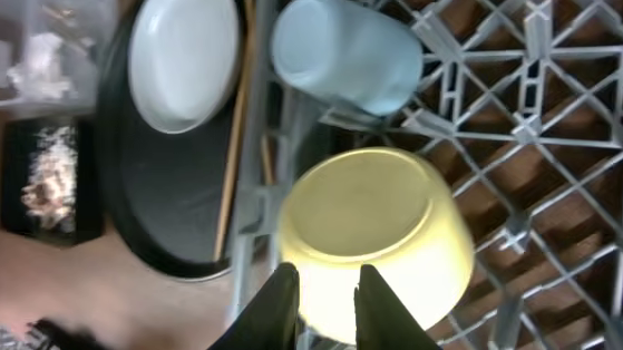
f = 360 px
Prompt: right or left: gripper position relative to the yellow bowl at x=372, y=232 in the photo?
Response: left

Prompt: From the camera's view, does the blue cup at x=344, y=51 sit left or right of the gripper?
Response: right

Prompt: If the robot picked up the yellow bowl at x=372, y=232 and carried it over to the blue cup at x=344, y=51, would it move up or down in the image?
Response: up

